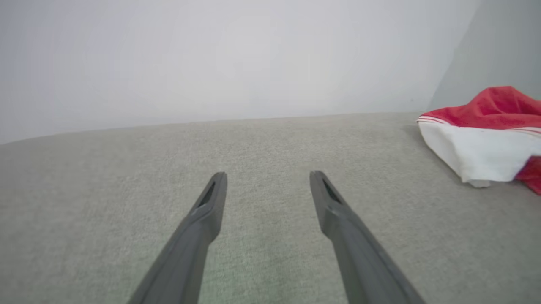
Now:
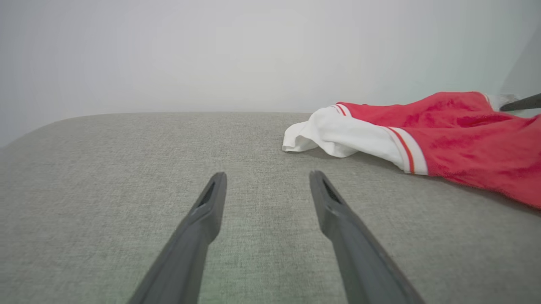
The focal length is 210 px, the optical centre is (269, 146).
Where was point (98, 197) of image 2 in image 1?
[38, 251]
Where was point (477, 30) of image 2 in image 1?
[421, 28]
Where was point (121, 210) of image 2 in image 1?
[68, 265]
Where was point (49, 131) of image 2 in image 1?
out of view
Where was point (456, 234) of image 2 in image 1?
[420, 238]
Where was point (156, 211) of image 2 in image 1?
[110, 261]
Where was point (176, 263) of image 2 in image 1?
on the gripper
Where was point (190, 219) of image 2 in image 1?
on the gripper
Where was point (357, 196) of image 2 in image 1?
hidden
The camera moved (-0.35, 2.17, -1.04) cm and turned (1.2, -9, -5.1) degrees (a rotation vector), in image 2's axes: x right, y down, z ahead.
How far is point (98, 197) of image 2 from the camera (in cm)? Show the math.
Match in image 1: (38, 251)
Lens distortion: too large to triangulate
Depth by eye ~ 17.5 cm
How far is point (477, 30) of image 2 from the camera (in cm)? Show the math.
Match in image 1: (421, 28)
Lens distortion: too large to triangulate
Depth by eye ~ 44.0 cm
